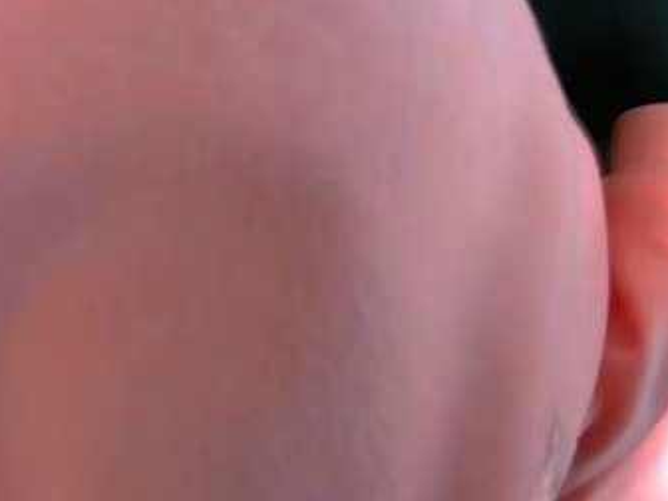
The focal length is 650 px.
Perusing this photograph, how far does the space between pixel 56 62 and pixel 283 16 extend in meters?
0.02

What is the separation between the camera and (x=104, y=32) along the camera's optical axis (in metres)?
0.07

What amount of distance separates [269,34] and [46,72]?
0.91 inches

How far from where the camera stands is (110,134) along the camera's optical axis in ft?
0.24

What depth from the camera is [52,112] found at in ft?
0.23

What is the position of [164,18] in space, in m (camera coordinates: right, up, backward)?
(-0.018, 0.024, -0.071)

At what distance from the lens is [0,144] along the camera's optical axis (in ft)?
0.23

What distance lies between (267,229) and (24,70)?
0.096 ft

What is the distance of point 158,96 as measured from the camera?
0.236ft

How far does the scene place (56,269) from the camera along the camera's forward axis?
75 mm

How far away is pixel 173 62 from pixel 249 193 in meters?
0.02

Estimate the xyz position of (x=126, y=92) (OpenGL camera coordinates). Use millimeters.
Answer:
(-22, 17, -71)

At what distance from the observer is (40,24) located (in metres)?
0.07

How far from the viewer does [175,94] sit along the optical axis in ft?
0.24

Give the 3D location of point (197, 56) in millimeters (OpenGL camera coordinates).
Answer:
(-15, 21, -72)

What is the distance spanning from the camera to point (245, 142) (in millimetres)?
75
